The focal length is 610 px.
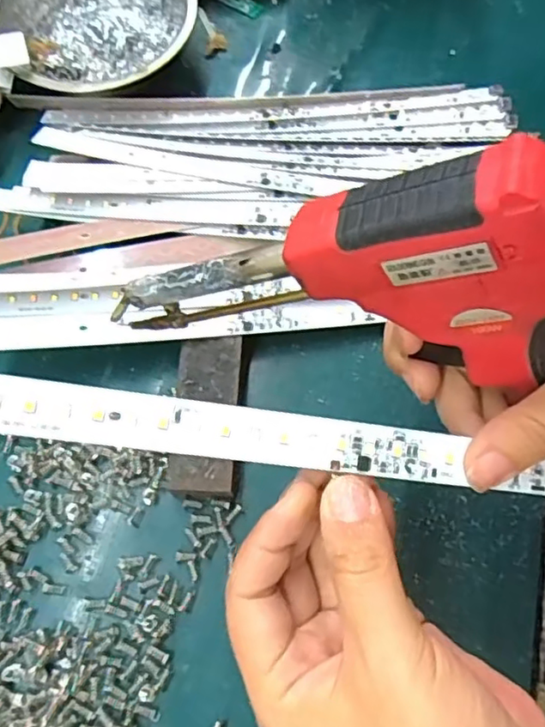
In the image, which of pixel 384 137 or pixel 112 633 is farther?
pixel 384 137

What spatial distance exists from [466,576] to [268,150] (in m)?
0.27

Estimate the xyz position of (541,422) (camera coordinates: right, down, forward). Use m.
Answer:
(0.089, 0.020, 0.200)

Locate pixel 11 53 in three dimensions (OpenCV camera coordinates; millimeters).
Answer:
(-153, -182, 362)

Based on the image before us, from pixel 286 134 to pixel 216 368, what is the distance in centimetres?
16.7

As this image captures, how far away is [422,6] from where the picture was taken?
1.438 ft

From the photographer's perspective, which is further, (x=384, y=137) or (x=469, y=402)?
(x=384, y=137)

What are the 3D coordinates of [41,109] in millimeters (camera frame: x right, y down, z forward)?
(-152, -167, 404)

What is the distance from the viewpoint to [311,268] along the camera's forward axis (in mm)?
199

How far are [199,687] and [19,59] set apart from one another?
0.36 meters

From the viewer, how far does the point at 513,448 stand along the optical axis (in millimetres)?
204

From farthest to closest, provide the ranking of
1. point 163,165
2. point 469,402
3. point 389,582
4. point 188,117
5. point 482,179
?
point 188,117 > point 163,165 > point 469,402 > point 389,582 > point 482,179

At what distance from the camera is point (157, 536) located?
30.2 centimetres

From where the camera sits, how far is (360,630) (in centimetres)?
18.4

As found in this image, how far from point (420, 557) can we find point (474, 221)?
0.19 m

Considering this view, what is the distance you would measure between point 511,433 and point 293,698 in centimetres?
11.3

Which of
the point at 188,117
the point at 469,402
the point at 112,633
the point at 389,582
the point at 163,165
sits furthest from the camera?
the point at 188,117

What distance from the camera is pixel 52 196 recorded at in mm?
341

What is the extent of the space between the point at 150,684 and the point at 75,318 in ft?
0.59

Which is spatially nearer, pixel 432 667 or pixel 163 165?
pixel 432 667

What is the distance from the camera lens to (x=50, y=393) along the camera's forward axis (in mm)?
188

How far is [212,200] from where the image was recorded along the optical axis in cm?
34.6

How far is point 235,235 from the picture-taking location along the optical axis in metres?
0.34
